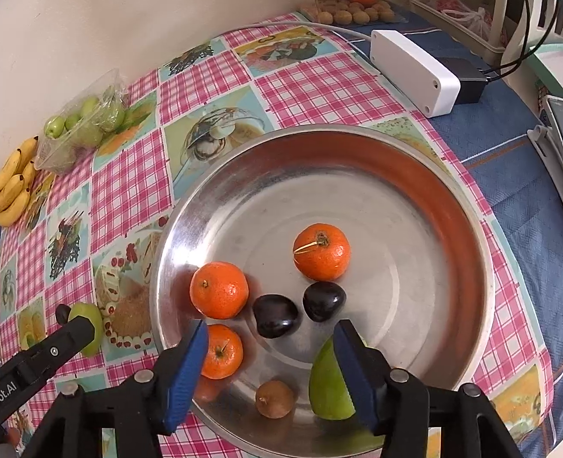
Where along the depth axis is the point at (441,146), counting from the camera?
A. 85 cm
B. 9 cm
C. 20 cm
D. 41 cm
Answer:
C. 20 cm
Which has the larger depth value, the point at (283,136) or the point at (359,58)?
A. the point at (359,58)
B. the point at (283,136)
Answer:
A. the point at (359,58)
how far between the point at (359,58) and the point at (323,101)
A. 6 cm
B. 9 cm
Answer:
B. 9 cm
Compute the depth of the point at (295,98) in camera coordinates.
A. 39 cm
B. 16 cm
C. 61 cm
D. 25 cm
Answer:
D. 25 cm
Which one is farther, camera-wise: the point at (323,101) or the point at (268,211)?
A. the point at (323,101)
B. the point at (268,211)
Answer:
A. the point at (323,101)
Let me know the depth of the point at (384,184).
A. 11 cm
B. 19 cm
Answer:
B. 19 cm
